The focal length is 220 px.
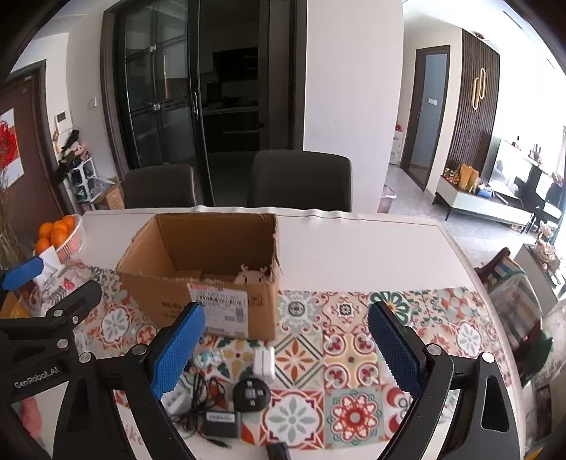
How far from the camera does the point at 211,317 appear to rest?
0.936 feet

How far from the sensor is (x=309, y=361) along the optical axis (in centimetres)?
31.0

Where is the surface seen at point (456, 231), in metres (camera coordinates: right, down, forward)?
(1.815, -0.126, 1.803)

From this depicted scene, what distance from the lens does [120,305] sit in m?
0.362

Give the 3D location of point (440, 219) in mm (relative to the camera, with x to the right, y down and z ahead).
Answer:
(1742, -274, 2012)

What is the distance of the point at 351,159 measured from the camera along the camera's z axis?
1.335m

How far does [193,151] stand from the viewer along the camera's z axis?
4.808 feet

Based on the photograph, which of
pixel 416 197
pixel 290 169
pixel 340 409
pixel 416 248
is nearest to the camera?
pixel 340 409

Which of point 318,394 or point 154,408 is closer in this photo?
point 154,408

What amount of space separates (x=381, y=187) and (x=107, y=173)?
2.323 m

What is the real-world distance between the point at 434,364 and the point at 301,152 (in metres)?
0.797

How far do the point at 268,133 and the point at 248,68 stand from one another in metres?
2.073

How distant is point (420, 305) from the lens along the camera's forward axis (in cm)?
38.0

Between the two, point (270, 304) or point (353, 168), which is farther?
point (353, 168)

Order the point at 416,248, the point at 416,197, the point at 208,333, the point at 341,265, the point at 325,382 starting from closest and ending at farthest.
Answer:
the point at 325,382
the point at 208,333
the point at 341,265
the point at 416,248
the point at 416,197

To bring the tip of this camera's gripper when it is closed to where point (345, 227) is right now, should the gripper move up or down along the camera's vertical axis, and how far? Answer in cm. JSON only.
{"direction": "up", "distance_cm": 8.2}

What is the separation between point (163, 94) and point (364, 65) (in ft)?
4.536

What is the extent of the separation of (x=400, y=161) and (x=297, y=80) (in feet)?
9.457

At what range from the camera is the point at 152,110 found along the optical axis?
1203 millimetres

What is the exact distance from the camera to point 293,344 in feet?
1.095

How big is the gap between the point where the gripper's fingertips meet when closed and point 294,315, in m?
0.264

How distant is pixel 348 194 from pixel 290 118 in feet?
2.916

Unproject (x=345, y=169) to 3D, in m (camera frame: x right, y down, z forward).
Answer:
(0.215, -0.267, 0.735)

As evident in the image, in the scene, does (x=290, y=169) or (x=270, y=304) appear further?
(x=290, y=169)

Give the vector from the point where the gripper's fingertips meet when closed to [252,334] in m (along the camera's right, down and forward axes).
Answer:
(-0.053, 0.105, 0.186)

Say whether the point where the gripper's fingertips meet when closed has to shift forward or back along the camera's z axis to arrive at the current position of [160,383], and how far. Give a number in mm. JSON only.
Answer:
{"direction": "back", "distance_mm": 71}

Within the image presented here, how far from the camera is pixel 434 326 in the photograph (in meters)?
0.338
